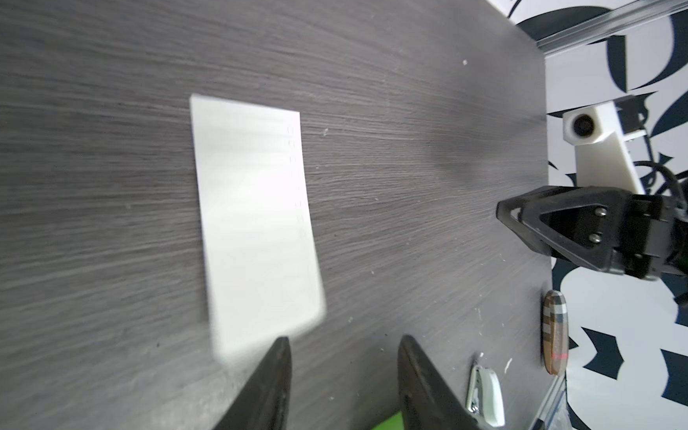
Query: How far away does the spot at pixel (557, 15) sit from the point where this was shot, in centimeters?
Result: 51.9
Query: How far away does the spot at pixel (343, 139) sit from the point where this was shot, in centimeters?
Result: 21.9
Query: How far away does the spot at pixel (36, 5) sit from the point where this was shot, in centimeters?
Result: 10.8
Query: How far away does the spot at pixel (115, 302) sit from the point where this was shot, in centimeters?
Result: 12.9
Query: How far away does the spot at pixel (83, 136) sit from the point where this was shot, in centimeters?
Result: 11.9
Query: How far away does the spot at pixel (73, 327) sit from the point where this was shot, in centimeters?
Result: 12.0
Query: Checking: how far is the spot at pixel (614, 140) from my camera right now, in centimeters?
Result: 23.2
